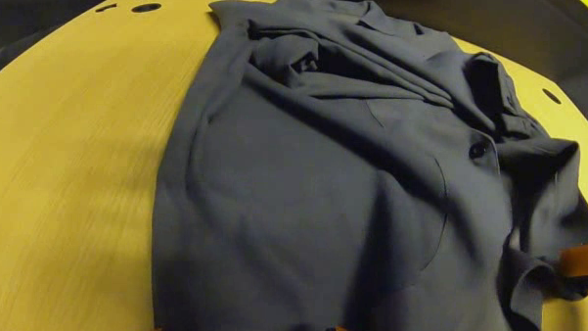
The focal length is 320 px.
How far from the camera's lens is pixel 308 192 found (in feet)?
0.65

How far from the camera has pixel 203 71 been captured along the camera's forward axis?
0.834ft

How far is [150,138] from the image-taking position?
0.22m

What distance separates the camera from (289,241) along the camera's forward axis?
0.559ft

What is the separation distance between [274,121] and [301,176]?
0.194 feet

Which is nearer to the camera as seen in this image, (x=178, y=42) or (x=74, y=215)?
(x=74, y=215)

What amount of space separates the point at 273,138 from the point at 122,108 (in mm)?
138

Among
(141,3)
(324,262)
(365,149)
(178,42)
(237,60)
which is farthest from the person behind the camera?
(141,3)

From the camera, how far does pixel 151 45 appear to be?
1.080ft

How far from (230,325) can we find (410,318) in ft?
0.31

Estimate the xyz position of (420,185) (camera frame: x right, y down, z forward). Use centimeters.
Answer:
(9.0, 1.4, 21.0)

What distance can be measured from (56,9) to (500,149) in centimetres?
81.1

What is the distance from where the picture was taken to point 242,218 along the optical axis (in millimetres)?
175

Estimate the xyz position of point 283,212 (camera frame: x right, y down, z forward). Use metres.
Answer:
(-0.006, 0.032, 0.183)

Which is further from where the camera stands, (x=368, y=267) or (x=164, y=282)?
(x=368, y=267)

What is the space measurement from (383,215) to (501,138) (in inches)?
6.77

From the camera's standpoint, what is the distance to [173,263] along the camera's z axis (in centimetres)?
15.0

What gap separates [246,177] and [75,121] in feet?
0.54

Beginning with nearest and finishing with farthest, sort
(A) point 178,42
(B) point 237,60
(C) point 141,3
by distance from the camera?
(B) point 237,60
(A) point 178,42
(C) point 141,3

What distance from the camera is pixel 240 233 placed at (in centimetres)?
16.8

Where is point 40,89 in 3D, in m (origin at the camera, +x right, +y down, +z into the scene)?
(-0.266, -0.104, 0.247)

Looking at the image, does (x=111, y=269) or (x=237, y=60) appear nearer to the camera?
(x=111, y=269)

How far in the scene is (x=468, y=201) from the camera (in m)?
0.20
